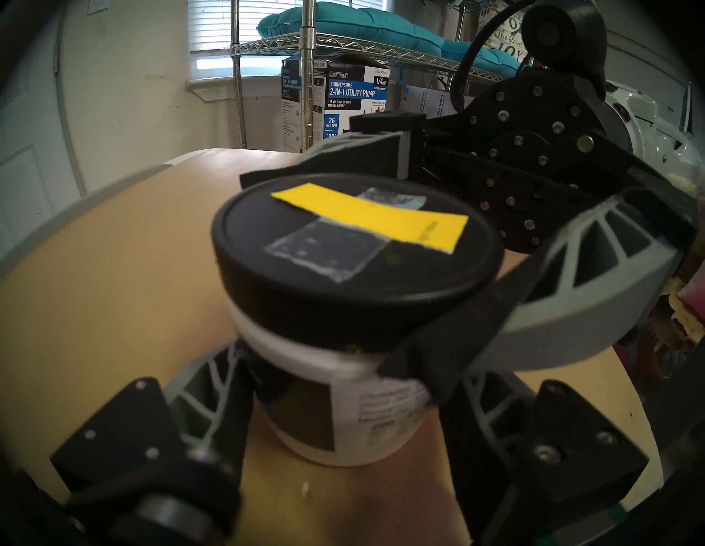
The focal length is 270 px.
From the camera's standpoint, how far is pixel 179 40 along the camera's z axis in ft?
2.04

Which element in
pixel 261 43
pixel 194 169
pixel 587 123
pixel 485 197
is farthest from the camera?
pixel 261 43

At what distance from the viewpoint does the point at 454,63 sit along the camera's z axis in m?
0.72

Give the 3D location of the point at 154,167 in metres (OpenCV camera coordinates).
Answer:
(-0.258, -0.136, 0.315)

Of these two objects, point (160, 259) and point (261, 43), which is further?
point (261, 43)

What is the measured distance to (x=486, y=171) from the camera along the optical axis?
0.12 meters

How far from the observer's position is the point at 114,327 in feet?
0.41

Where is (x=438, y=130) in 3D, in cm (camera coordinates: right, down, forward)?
(4.5, -7.2, 13.1)

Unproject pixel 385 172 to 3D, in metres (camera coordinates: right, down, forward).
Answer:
(0.017, -0.048, 0.128)

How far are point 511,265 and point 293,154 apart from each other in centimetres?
35.9

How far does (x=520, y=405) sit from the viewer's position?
0.214 ft

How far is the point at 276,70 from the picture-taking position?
0.88 meters

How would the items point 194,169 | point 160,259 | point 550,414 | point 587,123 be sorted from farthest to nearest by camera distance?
point 194,169, point 160,259, point 587,123, point 550,414

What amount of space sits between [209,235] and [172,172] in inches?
7.72

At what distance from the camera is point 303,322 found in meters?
0.05

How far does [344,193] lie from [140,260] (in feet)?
0.58

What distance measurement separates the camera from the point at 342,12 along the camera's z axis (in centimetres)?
52.8

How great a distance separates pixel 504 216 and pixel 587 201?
36mm

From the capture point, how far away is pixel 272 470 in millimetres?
87

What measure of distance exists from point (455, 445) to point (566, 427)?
3.2 centimetres

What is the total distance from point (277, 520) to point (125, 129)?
1021 mm

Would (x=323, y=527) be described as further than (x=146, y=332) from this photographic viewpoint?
No
